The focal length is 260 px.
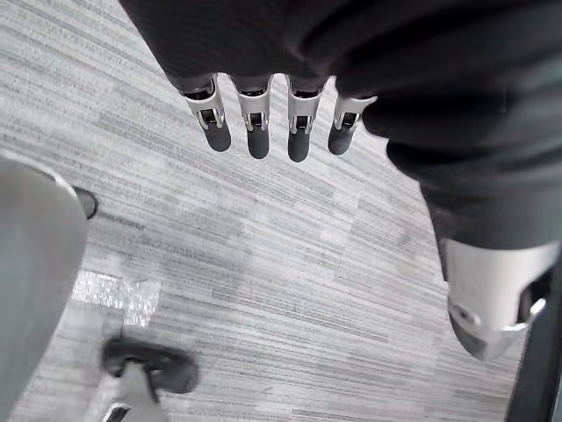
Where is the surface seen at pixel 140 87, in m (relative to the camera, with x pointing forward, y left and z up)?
(0.532, 0.294, 0.259)

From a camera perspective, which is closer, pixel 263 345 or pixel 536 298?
pixel 536 298

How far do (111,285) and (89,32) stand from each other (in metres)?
0.478

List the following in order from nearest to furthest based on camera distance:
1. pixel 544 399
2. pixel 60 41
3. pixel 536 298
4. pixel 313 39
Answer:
1. pixel 313 39
2. pixel 536 298
3. pixel 60 41
4. pixel 544 399

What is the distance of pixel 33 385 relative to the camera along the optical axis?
1.539 ft

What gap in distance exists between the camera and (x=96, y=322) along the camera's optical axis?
20.02 inches

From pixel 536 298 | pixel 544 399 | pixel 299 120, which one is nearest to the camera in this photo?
pixel 536 298

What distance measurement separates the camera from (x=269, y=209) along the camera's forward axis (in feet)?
2.114

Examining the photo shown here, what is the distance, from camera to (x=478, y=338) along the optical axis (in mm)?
133

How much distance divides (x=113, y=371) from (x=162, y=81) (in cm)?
57.2

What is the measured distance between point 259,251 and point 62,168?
0.408 metres

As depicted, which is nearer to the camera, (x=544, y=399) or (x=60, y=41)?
(x=60, y=41)

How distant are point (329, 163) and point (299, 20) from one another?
2.201ft

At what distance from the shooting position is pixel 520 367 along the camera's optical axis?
1045mm

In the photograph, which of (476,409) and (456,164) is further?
(476,409)

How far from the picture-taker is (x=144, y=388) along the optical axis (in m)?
0.472

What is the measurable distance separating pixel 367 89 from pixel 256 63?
0.034 metres

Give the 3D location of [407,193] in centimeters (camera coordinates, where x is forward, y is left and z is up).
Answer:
(83.2, -36.7, 7.6)

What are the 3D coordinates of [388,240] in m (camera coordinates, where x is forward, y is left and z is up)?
(0.803, -0.297, -0.066)

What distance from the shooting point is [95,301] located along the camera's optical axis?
20.03 inches

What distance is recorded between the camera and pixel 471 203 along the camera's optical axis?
0.076 metres

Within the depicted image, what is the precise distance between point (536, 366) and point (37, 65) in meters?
1.680

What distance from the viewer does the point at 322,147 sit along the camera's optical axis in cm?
70.8
